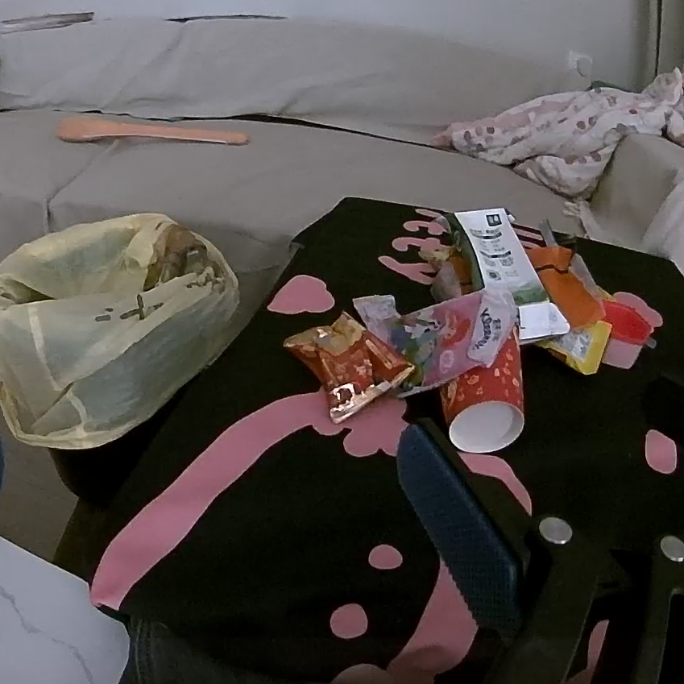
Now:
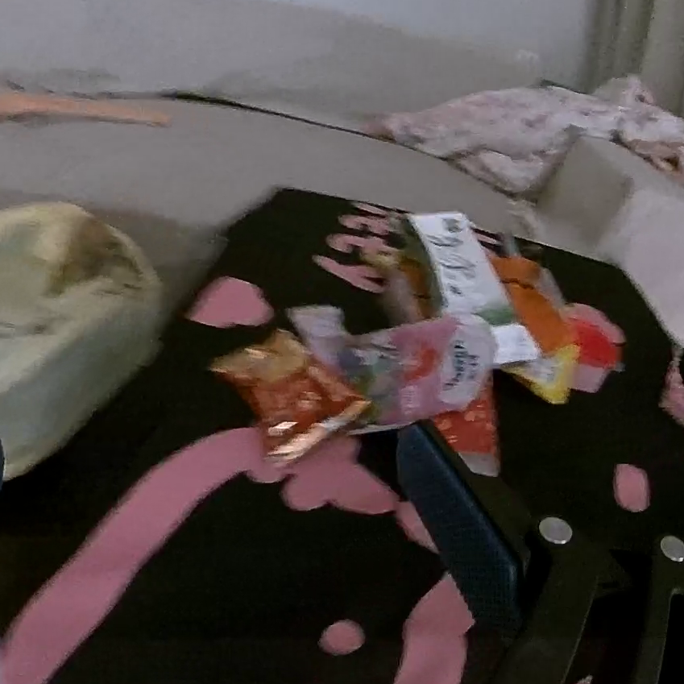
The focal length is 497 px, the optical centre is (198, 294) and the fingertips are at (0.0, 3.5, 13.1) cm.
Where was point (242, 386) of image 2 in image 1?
[308, 357]
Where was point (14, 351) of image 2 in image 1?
[115, 332]
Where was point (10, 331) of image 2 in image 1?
[111, 316]
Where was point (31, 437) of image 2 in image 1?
[127, 406]
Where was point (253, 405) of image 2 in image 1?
[318, 372]
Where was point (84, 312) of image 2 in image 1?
[174, 300]
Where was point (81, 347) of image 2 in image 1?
[173, 330]
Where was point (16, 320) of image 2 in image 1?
[115, 307]
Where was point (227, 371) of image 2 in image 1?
[296, 346]
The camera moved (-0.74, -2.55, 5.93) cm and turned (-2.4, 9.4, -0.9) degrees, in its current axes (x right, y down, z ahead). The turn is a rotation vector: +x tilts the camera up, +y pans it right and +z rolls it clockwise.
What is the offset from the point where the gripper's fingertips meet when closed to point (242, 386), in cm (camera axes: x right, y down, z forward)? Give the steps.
In image 1: (308, 357)
Lens distortion: small
Without the rotation = (308, 357) rotated by (2.4, -9.4, 0.9) degrees = (224, 336)
Disparity in y = 336 − 386 = -50 px
Pixels from centre = 336 − 294 = 42 px
Depth = (focal length × move down − pixels from centre × move ahead) / disparity = (497 × (-2.55) − 42 × 5.93) / (-50) = (-1267.35 − 249.06) / (-50) = -1516.41 / (-50) = 30.3 cm
Right of the camera = (x − centre x) × depth / focal length = (242 − 198) × 30.3 / 497 = 2.7 cm
Down from the camera = (y − centre y) × depth / focal length = (386 − 294) × 30.3 / 497 = 5.6 cm
From the fingertips = (right, down, depth) − fingertips = (2.7, 5.6, 30.3) − (0.0, 3.5, 13.1) = (2.7, 2.1, 17.2) cm
Between the fingers? no
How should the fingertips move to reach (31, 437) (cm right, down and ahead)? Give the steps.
In image 1: (127, 406)
Lens distortion: too large to triangulate
Estimated depth ≈ 31.7 cm
Right of the camera ≈ -11.5 cm
Down from the camera ≈ 9.8 cm
From the fingertips = (right, down, depth) − fingertips = (-11.5, 9.8, 31.7) − (0.0, 3.5, 13.1) = (-11.5, 6.3, 18.6) cm
Between the fingers? no
